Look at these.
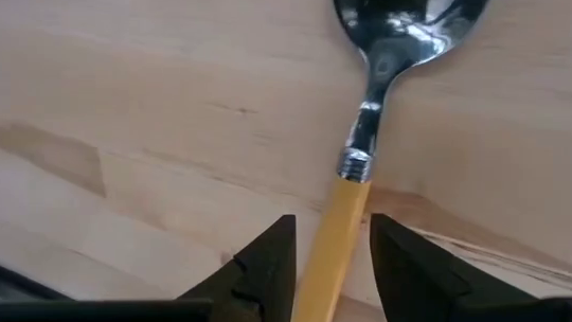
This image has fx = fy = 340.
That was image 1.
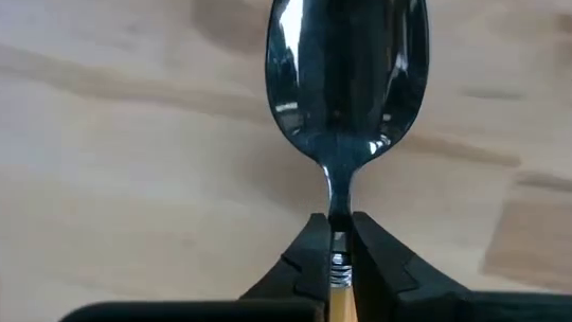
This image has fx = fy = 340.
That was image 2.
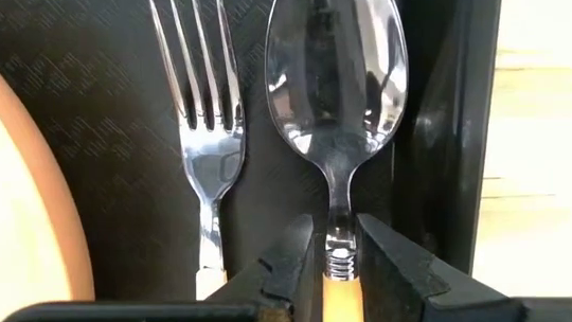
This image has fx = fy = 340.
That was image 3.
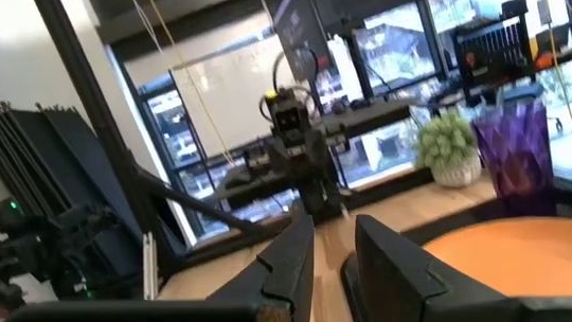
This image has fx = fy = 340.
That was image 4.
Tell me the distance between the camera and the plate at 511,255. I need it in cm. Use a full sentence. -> The camera's distance to the plate at 511,255 comes out to 39.8cm.
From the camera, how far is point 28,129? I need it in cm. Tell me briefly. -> Measured from the camera, point 28,129 is 254.0cm away.
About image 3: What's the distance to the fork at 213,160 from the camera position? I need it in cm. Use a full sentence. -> The picture puts the fork at 213,160 at a depth of 12.4cm.
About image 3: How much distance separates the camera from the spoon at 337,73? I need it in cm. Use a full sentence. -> The spoon at 337,73 has a depth from the camera of 9.9cm.
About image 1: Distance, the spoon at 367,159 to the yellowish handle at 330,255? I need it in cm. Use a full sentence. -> The yellowish handle at 330,255 lies at a distance from the spoon at 367,159 of about 4.3cm.
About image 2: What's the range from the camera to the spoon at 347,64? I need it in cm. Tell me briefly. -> The spoon at 347,64 lies at roughly 9.6cm from the camera.
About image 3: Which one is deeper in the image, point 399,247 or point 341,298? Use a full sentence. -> Of point 341,298 and point 399,247, the one farther from the camera is point 341,298.
